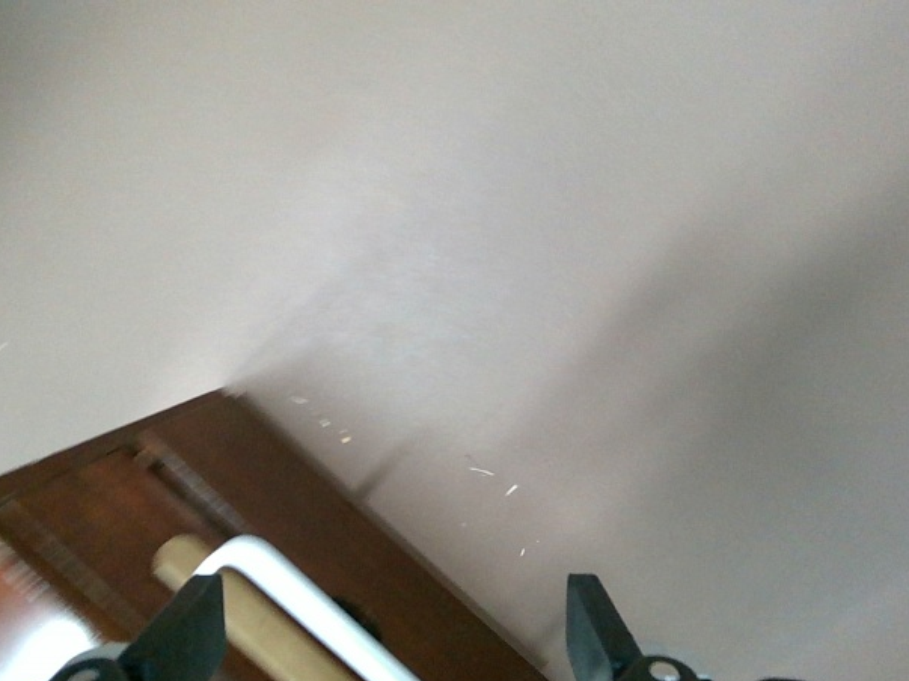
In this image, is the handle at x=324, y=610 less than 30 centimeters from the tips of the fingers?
yep

